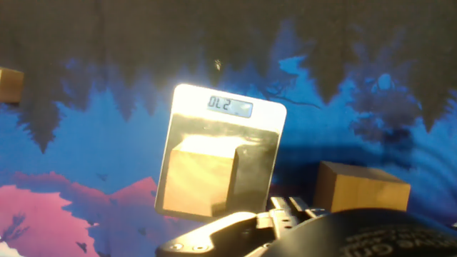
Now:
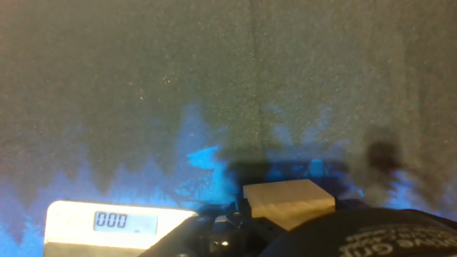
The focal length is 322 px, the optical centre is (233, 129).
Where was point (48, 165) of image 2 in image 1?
[176, 59]
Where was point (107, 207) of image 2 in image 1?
[218, 93]
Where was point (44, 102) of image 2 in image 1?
[176, 10]
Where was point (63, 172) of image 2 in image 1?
[186, 65]
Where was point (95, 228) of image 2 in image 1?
[207, 108]
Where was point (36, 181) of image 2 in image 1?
[166, 70]
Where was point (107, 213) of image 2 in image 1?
[216, 98]
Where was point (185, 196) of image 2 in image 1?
[273, 93]
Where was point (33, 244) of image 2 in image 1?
[161, 116]
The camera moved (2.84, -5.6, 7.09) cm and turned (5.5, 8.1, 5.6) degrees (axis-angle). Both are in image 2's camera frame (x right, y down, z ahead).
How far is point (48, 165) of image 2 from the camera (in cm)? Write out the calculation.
Same point in image 1: (176, 59)
Lens distortion: small
With the camera's turn undone = (176, 59) rotated by (-5.5, -8.1, -5.6) degrees = (124, 97)
Parallax in x = 124 - 48 = 76 px
Pixels from centre = 124 - 233 = -109 px
Depth = (focal length * move right - pixels from centre * move ahead) / parallax = (322 * 2.84 - (-109) * 7.09) / 76 = (914.48 - (-772.81)) / 76 = 1687.29 / 76 = 22.2 cm
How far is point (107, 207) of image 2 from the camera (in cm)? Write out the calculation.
Same point in image 1: (218, 93)
Lens distortion: small
With the camera's turn undone = (218, 93) rotated by (-5.5, -8.1, -5.6) degrees = (170, 128)
Parallax in y = 128 - 207 = -79 px
Pixels from centre = 128 - 129 = -1 px
Depth = (focal length * move down - pixels from centre * move ahead) / parallax = (322 * (-5.6) - (-1) * 7.09) / (-79) = (-1803.2 - (-7.09)) / (-79) = -1796.11 / (-79) = 22.7 cm
